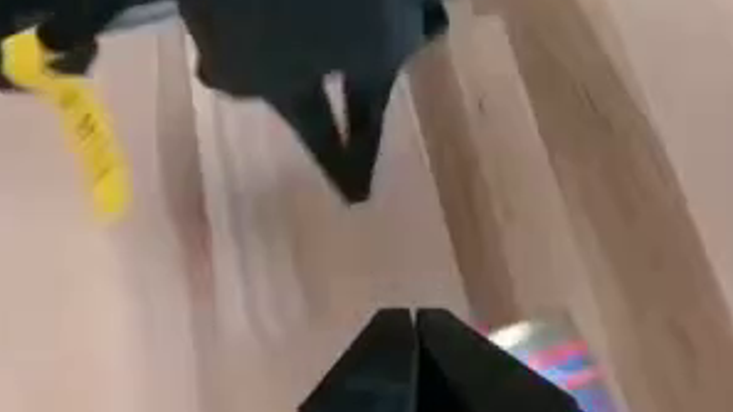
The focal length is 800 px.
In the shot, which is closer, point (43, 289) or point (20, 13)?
point (20, 13)

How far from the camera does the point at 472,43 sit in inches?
13.00

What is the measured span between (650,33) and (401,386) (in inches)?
11.24

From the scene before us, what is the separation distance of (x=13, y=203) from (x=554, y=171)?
0.212 m

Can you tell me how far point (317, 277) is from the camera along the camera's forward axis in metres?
0.294

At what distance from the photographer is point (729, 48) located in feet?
1.056

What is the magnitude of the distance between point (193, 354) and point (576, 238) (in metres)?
0.145

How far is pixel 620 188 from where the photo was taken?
30.1 centimetres

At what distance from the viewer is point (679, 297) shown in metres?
0.284

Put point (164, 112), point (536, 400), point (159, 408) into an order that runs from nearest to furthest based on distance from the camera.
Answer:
point (536, 400)
point (159, 408)
point (164, 112)

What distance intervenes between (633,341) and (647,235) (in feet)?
0.132

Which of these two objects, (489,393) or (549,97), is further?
(549,97)

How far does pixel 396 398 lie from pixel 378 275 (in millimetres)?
217

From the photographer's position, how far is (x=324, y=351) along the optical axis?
28.3 cm

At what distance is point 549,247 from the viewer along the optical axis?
11.57 inches

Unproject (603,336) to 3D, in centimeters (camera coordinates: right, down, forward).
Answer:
(8.2, 4.6, 28.0)

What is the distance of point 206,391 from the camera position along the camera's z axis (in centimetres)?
28.0

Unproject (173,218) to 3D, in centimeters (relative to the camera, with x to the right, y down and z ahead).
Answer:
(-7.4, 0.5, 30.7)

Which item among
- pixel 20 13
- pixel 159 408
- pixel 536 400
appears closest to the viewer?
pixel 536 400

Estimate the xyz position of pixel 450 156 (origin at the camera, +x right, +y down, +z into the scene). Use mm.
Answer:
(32, -19, 311)

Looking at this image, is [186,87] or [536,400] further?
[186,87]

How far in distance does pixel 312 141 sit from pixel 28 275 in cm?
13.3

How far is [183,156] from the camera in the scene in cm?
31.7
